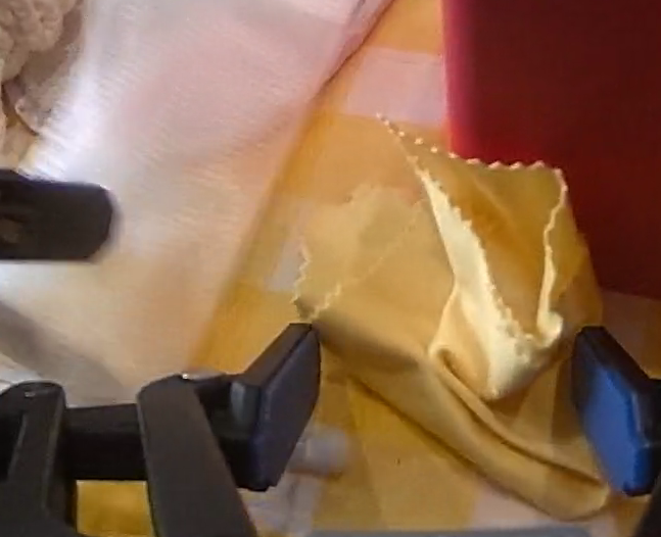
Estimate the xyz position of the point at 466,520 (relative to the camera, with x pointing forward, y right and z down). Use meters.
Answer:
(0.152, 0.026, 0.053)

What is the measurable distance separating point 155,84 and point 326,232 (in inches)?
2.92

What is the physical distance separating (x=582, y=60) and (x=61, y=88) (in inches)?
6.37

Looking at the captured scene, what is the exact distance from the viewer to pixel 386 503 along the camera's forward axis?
15.7cm

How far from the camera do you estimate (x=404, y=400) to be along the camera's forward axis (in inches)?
6.14

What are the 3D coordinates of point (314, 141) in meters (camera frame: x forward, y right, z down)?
(0.203, -0.005, -0.034)

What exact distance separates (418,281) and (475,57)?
43mm

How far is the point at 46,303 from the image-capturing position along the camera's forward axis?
0.616 feet

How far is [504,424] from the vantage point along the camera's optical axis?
0.136 m

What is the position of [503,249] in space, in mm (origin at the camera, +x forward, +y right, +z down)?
(128, 29, -3)

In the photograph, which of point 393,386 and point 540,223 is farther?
point 393,386

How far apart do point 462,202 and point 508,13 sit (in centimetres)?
3.4

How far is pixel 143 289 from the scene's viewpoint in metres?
0.186

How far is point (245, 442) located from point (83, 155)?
0.133 meters

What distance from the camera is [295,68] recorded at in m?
0.212

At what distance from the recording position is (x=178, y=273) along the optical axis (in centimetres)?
18.7

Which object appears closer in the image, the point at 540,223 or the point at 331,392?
the point at 540,223

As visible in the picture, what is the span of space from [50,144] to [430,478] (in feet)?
0.460

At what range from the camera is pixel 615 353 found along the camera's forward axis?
11.5cm

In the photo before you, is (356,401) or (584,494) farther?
(356,401)

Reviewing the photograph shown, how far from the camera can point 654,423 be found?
0.095 metres
